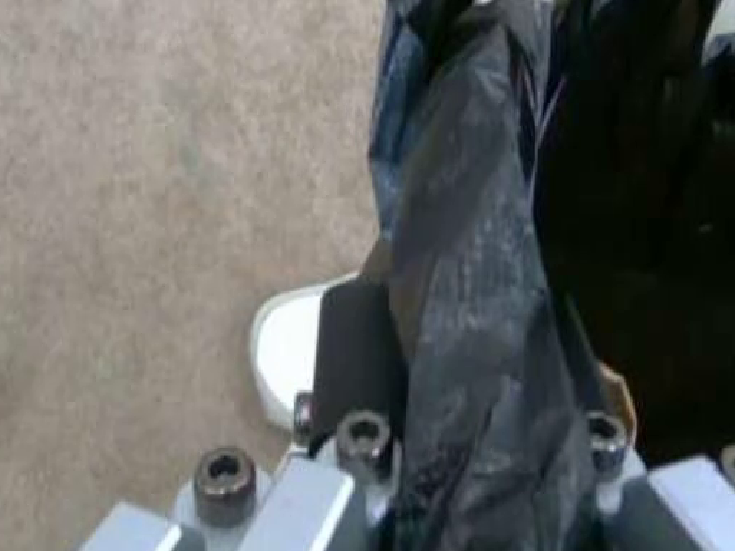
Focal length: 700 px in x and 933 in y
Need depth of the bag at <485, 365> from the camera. 9.4 centimetres
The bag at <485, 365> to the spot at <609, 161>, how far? 10.0 centimetres
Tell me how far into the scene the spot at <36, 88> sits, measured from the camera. 50.3 centimetres
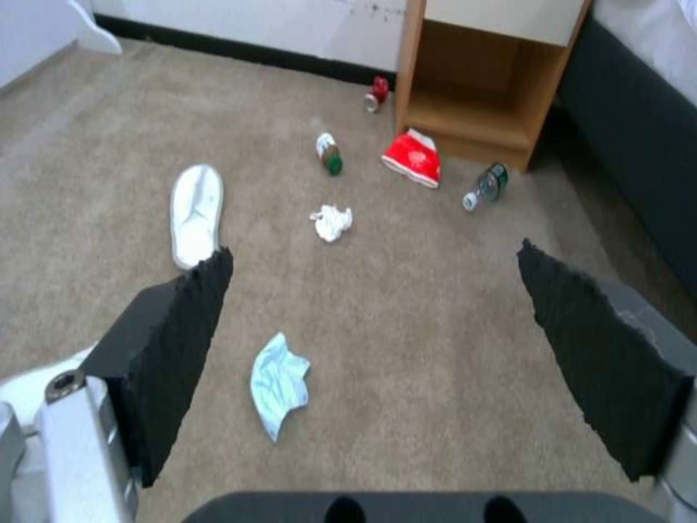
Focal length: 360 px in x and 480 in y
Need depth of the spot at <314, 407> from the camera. 56.1 centimetres
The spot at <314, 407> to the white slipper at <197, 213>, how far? 41.0 centimetres
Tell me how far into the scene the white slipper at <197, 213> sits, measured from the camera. 74.6 centimetres
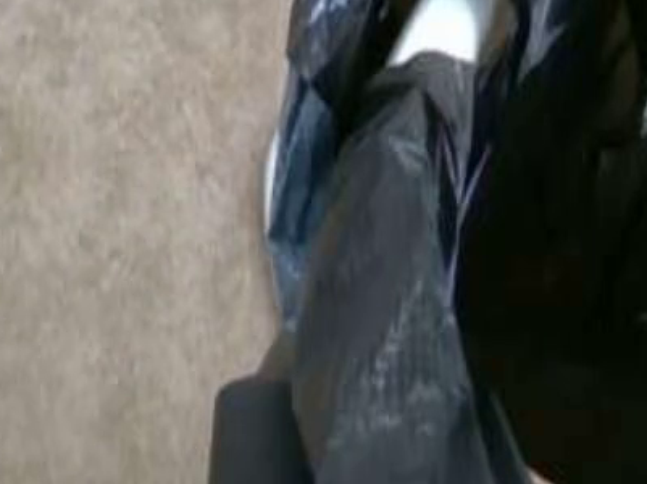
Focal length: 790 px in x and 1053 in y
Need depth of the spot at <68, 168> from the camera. 55.4 centimetres
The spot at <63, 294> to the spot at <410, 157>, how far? 44.7 centimetres
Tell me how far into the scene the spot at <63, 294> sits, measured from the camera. 51.6 centimetres
